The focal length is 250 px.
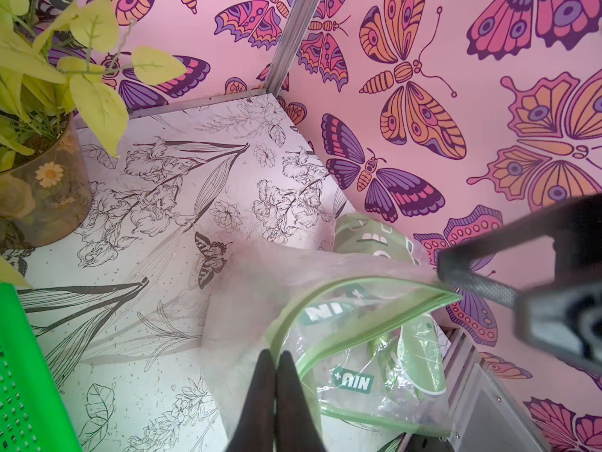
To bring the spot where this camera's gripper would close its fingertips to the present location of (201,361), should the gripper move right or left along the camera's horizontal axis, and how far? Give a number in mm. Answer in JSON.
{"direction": "left", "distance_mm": 132}

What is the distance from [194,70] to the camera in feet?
1.646

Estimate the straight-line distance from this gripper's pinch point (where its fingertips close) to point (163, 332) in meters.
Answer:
0.321

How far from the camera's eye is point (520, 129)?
0.418 metres

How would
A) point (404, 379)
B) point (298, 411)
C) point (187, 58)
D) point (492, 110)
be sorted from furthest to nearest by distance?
1. point (187, 58)
2. point (492, 110)
3. point (404, 379)
4. point (298, 411)

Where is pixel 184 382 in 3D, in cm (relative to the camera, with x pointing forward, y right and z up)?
(33.2, -15.9, -19.9)

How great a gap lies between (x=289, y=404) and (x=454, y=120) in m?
0.529

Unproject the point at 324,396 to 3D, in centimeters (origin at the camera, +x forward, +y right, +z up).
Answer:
(36.1, 3.1, -22.2)

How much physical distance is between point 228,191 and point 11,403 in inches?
14.92

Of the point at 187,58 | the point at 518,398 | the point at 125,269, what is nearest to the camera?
the point at 125,269

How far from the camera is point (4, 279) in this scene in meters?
0.173

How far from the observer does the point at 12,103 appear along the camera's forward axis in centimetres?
19.8

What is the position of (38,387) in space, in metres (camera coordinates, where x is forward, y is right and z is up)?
(0.202, -0.230, -0.133)

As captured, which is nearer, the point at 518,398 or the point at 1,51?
the point at 1,51

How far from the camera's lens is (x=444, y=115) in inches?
18.74

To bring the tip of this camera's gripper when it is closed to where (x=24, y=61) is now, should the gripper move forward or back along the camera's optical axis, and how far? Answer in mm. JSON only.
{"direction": "forward", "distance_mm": 50}

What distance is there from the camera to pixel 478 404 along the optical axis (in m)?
0.552

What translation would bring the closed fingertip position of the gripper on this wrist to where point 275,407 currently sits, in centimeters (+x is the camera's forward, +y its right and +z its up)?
(-2.6, 0.2, 0.2)

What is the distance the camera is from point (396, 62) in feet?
1.617

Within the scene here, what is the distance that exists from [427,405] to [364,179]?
42.7 cm

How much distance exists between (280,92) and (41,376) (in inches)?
28.06

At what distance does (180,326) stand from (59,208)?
0.212 metres

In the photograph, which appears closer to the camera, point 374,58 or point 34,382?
point 34,382

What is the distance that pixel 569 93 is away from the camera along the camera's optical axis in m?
0.373

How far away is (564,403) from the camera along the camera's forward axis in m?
0.538

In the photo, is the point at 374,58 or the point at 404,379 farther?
the point at 374,58

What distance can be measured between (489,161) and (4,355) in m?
0.723
